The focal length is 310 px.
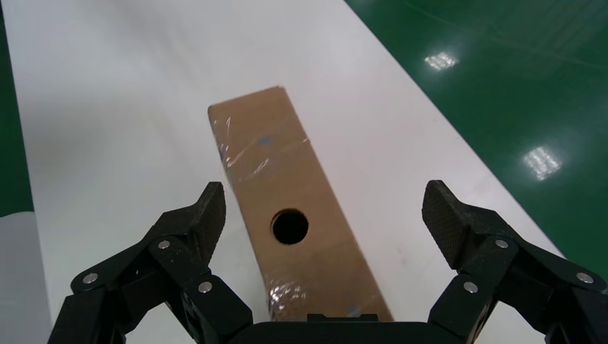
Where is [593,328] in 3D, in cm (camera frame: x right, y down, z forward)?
(6.9, 3.7, 7.5)

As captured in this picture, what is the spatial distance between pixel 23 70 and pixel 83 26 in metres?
0.11

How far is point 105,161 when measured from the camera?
1.306 feet

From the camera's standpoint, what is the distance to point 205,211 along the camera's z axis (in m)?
0.12

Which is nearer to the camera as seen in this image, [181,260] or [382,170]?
[181,260]

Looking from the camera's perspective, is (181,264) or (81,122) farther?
(81,122)

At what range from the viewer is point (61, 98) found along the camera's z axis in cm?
44.0

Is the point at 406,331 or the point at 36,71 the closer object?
the point at 406,331

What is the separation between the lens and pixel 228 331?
0.07 m

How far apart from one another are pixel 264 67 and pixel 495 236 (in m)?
0.43

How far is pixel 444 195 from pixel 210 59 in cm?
44.4

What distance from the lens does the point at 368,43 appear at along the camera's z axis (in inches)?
19.80

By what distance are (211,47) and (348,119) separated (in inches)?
9.69

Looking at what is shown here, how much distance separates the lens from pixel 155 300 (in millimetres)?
99

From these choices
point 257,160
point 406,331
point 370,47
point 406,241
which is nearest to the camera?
point 406,331

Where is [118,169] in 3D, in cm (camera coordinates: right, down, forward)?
(-23.7, -0.8, 39.4)

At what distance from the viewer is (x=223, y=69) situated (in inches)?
18.53

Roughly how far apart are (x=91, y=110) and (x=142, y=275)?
43.8 cm

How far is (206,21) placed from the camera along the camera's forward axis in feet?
1.68

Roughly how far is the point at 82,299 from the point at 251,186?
0.296 ft

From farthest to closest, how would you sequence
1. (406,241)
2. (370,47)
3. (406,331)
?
(370,47) → (406,241) → (406,331)

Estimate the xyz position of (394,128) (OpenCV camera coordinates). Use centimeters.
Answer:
(12.3, -6.5, 43.3)

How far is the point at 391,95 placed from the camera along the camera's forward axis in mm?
458
